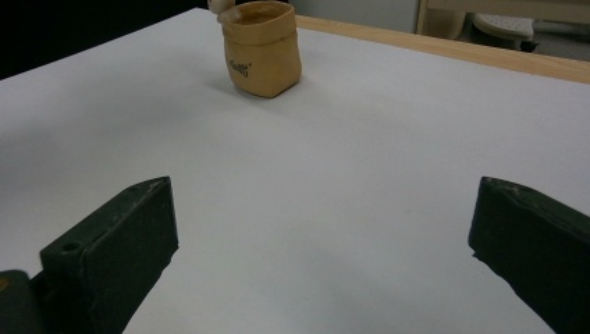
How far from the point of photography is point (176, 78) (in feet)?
1.280

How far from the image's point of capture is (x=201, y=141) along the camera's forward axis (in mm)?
283

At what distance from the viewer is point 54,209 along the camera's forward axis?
239 mm

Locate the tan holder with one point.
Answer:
(265, 48)

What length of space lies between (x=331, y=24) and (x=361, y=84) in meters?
0.248

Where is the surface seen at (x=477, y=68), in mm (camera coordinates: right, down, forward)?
(194, -103, 317)

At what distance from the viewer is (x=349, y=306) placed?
0.515 ft

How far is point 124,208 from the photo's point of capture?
0.069 metres

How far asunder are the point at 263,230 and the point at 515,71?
299 millimetres

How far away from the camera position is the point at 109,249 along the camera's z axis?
6.1 centimetres

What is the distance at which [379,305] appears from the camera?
156 millimetres

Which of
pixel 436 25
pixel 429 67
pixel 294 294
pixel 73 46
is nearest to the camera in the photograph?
pixel 294 294

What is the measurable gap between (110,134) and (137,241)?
0.952 feet

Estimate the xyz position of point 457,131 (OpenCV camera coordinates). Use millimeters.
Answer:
(133, -29, 247)

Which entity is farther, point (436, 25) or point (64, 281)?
point (436, 25)

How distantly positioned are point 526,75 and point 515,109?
6.7 centimetres

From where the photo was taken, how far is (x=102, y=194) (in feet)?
0.803

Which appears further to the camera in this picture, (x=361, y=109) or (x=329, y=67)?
(x=329, y=67)
